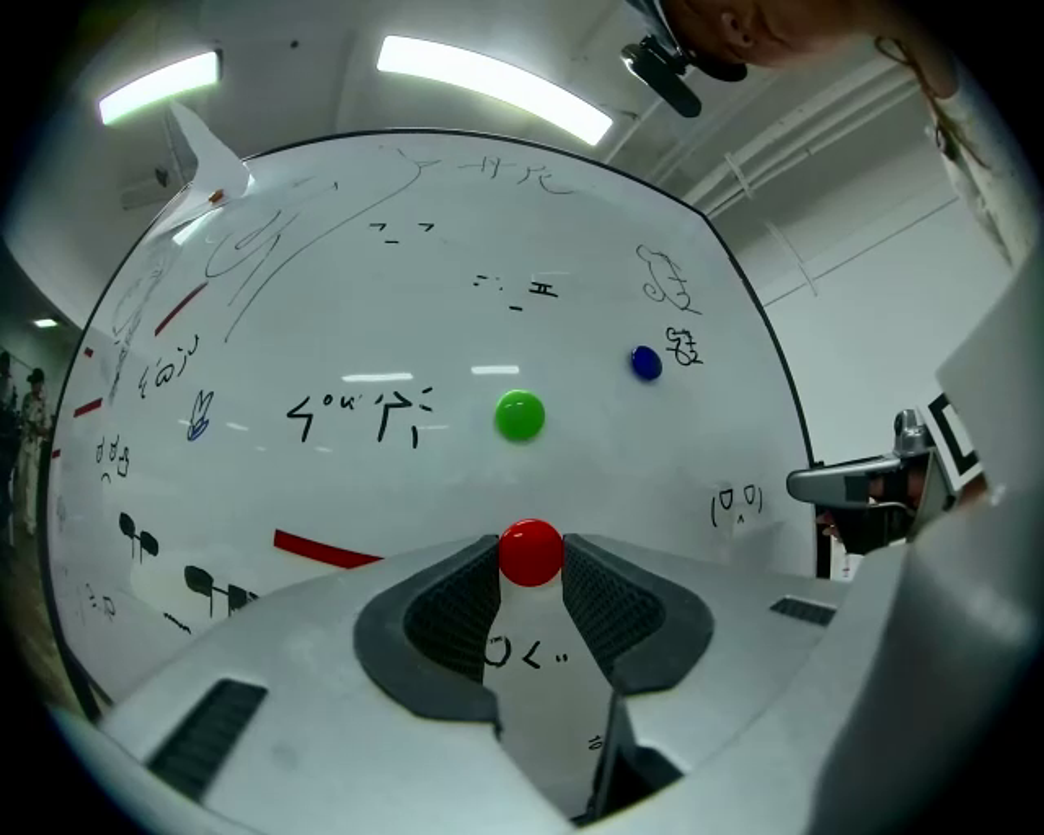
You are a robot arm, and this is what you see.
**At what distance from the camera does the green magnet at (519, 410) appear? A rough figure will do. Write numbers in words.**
Fourteen centimetres

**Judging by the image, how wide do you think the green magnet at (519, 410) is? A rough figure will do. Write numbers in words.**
Three centimetres

